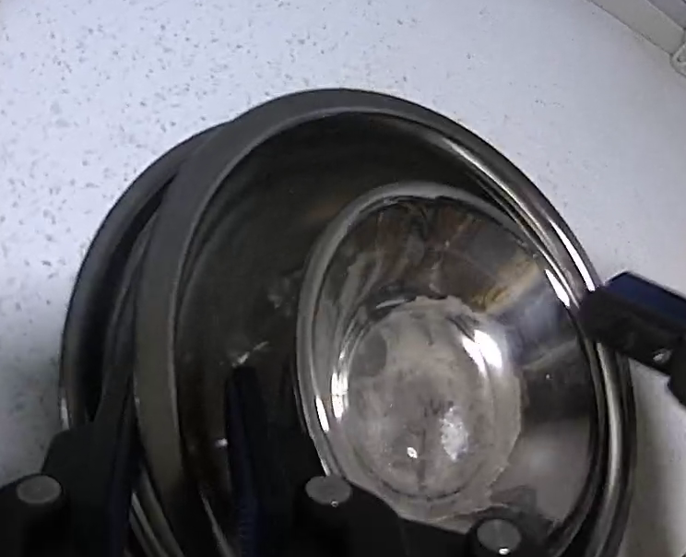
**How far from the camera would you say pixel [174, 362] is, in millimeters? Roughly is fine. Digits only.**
113

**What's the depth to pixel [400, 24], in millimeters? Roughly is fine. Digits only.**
329

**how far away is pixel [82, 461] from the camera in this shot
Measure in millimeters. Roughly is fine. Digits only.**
83

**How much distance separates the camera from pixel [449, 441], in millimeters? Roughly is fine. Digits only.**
191

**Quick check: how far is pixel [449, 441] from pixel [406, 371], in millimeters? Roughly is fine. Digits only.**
31

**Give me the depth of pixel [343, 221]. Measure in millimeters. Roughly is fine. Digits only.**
159

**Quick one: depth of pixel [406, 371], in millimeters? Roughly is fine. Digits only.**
190

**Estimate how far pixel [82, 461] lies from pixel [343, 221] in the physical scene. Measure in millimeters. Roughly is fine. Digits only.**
99

